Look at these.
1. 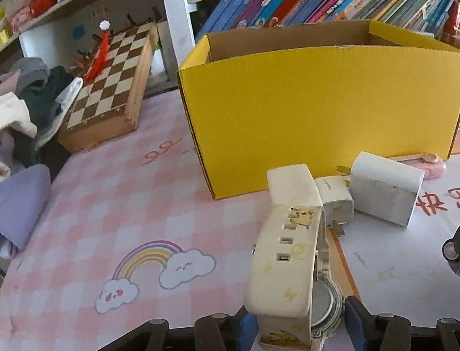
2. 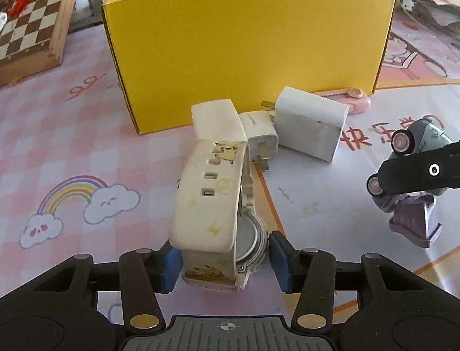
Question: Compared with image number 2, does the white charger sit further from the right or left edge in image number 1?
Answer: left

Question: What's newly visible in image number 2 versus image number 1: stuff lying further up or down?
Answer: down

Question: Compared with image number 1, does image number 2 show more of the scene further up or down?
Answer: down

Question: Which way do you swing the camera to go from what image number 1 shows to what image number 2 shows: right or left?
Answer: right

